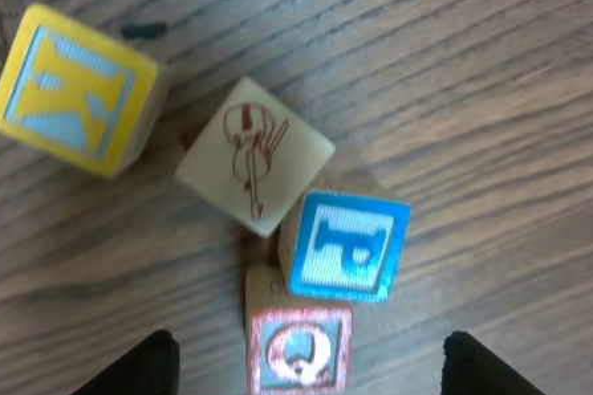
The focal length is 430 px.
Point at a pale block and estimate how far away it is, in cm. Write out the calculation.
Location: (299, 328)
Opposite edges: (247, 332), (350, 332)
Apparent span = 350 - 247 = 103 px
Actual span ~ 3.0 cm
Distance from the camera = focal length * actual span / apparent span = 430 * 3.0 / 103 = 12.5 cm
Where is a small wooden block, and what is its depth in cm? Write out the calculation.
Location: (81, 94)
Opposite edges: (52, 153), (104, 36)
Apparent span = sqrt((104 - 52)**2 + (153 - 36)**2) = 128 px
Actual span ~ 3.0 cm
Distance from the camera = focal length * actual span / apparent span = 430 * 3.0 / 128 = 10.1 cm
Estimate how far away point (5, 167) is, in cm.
12.7
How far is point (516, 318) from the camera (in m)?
0.17
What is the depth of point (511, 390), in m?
0.07
